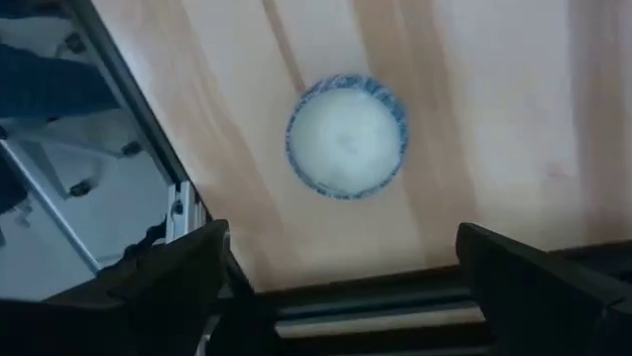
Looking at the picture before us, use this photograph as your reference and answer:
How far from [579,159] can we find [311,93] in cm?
14.2

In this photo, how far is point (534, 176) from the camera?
0.175 m

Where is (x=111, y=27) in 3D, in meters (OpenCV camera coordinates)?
(-0.114, -0.084, 0.181)

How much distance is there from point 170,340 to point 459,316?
0.691 ft

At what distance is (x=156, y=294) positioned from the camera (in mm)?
66

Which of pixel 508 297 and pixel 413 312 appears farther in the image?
pixel 413 312

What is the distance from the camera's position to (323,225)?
21.5cm

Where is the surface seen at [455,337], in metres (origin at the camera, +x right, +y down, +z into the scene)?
(0.096, 0.110, 0.225)

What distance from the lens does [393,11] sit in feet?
0.501

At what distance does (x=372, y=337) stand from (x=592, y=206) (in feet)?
0.546

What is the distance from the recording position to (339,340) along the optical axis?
0.257 m

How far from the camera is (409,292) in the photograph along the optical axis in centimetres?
22.2

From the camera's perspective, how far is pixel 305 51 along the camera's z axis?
168mm

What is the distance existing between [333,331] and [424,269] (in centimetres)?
9.5

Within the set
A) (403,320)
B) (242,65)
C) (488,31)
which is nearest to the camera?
(488,31)

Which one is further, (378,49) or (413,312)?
(413,312)

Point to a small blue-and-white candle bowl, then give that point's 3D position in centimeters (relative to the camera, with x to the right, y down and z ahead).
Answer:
(346, 134), at (1.7, -2.4, 18.2)

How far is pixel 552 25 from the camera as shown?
0.144m
